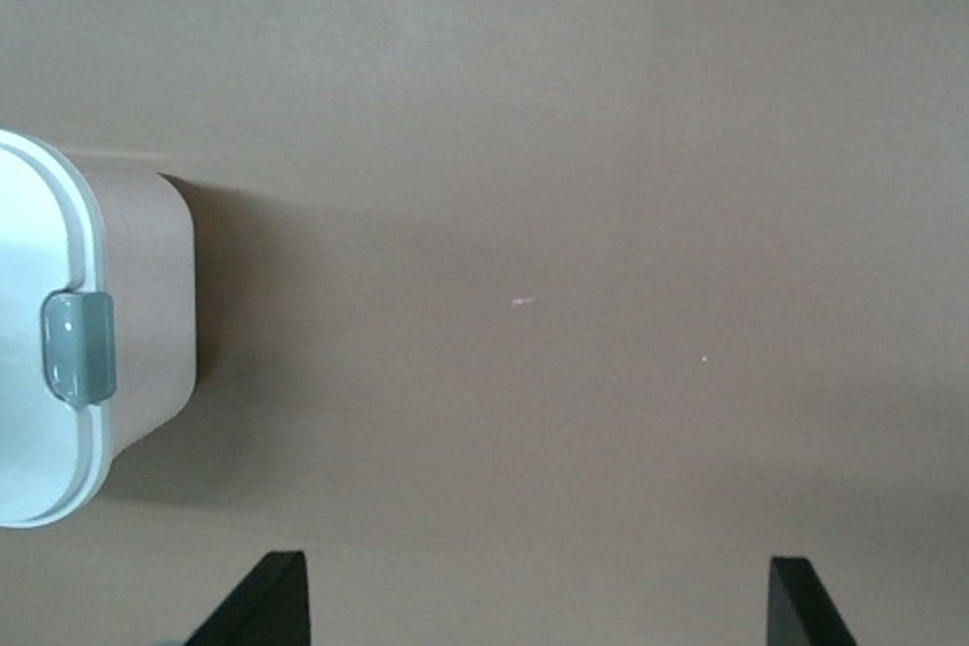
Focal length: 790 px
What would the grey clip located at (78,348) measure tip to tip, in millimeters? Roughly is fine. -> 68 mm
